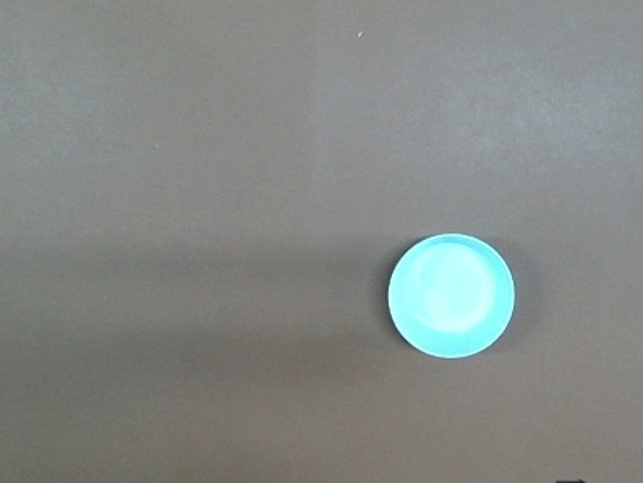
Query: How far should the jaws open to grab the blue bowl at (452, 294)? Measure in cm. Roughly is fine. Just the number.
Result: 12
